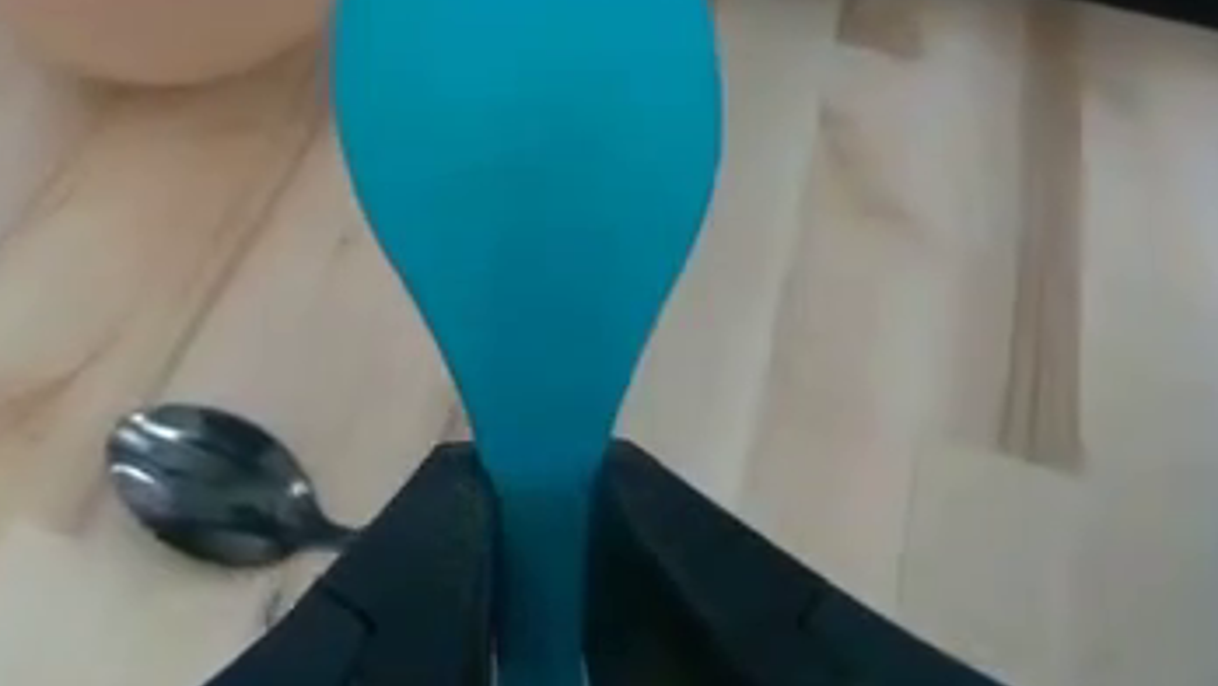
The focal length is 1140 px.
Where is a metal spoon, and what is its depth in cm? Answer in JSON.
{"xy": [211, 481], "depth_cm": 27.6}
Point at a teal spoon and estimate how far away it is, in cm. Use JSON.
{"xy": [523, 29], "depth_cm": 10.4}
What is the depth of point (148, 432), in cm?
28.2
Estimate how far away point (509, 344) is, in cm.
10.0
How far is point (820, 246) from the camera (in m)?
0.352
